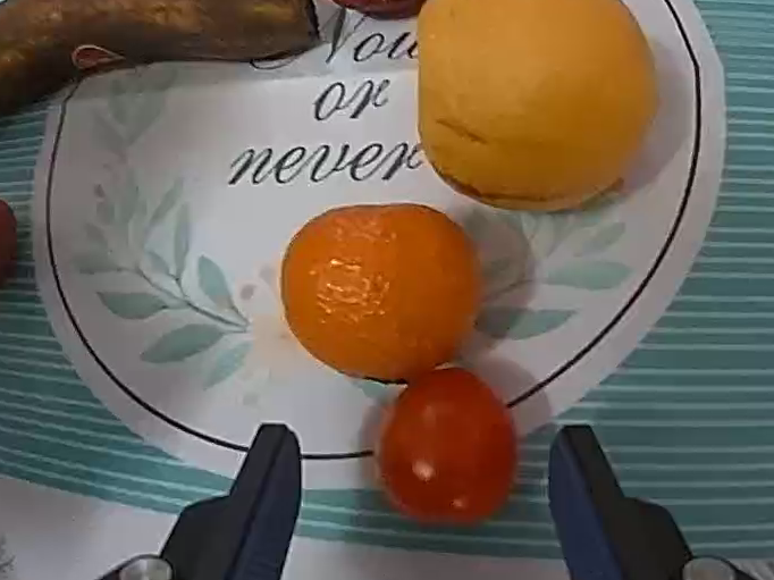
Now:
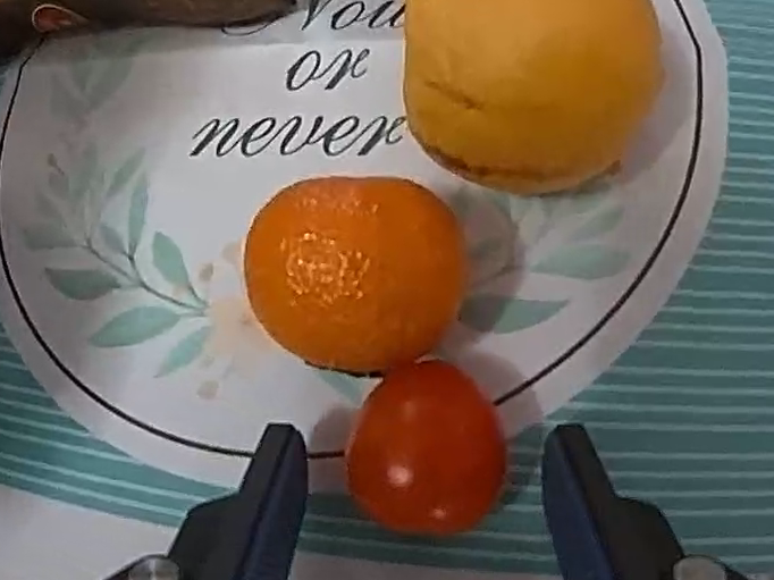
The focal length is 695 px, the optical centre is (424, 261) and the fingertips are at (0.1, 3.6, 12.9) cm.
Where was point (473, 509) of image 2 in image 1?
[491, 500]
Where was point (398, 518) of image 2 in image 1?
[423, 509]
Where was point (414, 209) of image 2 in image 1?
[430, 235]
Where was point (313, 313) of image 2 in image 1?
[341, 330]
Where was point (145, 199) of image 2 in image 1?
[188, 225]
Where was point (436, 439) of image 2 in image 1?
[455, 439]
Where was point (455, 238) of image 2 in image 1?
[468, 260]
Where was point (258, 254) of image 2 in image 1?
[291, 278]
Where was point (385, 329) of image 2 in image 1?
[404, 345]
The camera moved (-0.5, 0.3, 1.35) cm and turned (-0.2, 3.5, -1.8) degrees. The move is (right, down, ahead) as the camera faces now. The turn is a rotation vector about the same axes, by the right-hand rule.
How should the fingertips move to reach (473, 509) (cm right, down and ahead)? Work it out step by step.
In image 1: (491, 500)
Lens distortion: small
With the camera's turn undone = (491, 500) rotated by (0.2, -3.5, 1.8) degrees = (441, 498)
Parallax in x = 441 − 473 = -32 px
Pixels from centre = 441 − 424 = 17 px
Depth = (focal length × move right − pixels from centre × move ahead) / parallax = (695 × (-0.5) − 17 × 1.35) / (-32) = (-347.5 − 22.95) / (-32) = -370.45 / (-32) = 11.6 cm
Right of the camera ≈ 0.9 cm
Down from the camera ≈ 4.3 cm
Offset = (right, down, depth) − fingertips = (0.9, 4.3, 11.6) − (0.1, 3.6, 12.9) = (0.8, 0.7, -1.3) cm
Between the fingers? yes
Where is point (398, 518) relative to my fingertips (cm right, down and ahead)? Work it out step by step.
In image 1: (423, 509)
Lens distortion: small
With the camera's turn undone = (423, 509) rotated by (0.2, -3.5, 1.8) degrees = (373, 506)
Parallax in x = 373 − 398 = -25 px
Pixels from centre = 373 − 424 = -51 px
Depth = (focal length × move right − pixels from centre × move ahead) / parallax = (695 × (-0.5) − (-51) × 1.35) / (-25) = (-347.5 − (-68.85)) / (-25) = -278.65 / (-25) = 11.1 cm
Right of the camera ≈ -0.4 cm
Down from the camera ≈ 4.4 cm
Offset = (right, down, depth) − fingertips = (-0.4, 4.4, 11.1) − (0.1, 3.6, 12.9) = (-0.5, 0.8, -1.8) cm
Between the fingers? yes
